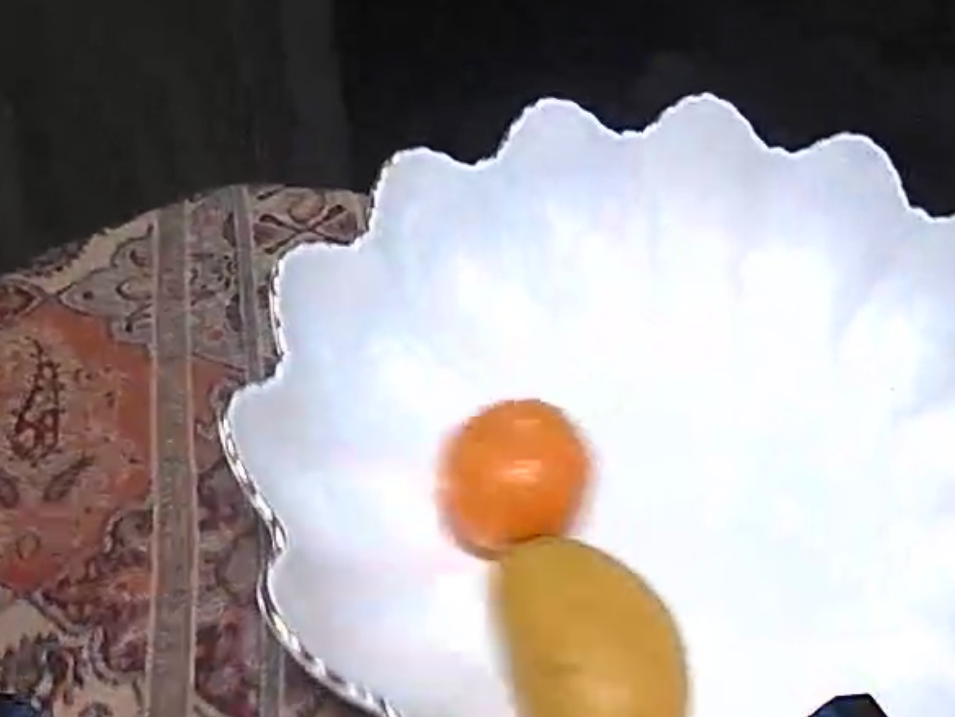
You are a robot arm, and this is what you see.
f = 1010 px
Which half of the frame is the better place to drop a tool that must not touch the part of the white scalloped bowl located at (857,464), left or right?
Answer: Left.
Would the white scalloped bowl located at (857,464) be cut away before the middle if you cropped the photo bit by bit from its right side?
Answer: Yes.
